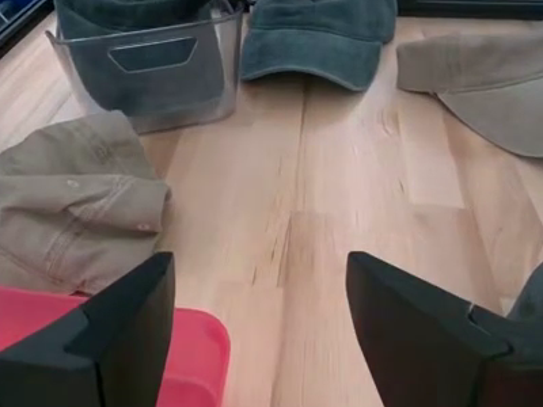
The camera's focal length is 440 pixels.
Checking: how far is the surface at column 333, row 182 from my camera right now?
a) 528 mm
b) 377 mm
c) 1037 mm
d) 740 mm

b

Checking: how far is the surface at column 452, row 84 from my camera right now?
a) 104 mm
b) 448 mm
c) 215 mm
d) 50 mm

b

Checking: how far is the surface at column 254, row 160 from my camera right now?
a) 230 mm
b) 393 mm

b

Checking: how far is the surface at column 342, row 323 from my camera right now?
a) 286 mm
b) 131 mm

a

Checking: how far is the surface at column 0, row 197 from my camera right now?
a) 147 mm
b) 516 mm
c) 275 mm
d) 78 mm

c

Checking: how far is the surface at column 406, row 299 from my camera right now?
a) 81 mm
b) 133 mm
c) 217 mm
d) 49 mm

a

